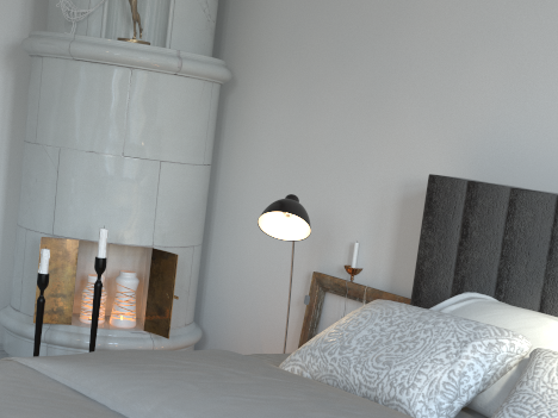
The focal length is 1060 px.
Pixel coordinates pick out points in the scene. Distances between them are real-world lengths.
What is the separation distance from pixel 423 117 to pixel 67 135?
1.29 meters

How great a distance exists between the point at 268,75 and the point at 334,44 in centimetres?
40

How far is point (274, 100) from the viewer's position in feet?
13.6

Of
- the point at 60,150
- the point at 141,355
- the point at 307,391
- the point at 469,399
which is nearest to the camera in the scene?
the point at 307,391

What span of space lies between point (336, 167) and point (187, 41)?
2.40 ft

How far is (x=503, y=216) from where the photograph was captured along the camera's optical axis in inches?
116

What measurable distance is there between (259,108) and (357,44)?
0.60m

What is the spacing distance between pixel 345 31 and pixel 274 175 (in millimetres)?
629

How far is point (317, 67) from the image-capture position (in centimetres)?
393

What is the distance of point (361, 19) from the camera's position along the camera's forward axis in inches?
148

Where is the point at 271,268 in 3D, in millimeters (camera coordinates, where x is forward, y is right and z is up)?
(4091, -29, -230)

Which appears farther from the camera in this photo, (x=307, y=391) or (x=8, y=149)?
(x=8, y=149)

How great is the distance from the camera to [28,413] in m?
1.91

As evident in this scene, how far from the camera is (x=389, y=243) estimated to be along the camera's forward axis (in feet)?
11.7

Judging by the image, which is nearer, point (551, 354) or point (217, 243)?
point (551, 354)

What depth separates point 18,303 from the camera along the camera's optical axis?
159 inches

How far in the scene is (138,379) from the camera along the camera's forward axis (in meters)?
2.09

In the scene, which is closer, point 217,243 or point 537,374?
point 537,374

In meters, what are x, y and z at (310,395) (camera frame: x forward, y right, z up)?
(2.03, 0.06, -0.36)

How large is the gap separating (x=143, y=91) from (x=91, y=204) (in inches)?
17.5

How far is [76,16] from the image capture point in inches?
155

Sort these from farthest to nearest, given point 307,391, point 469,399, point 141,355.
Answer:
point 141,355
point 469,399
point 307,391

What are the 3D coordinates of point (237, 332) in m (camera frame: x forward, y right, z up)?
(4.24, -0.16, -0.50)
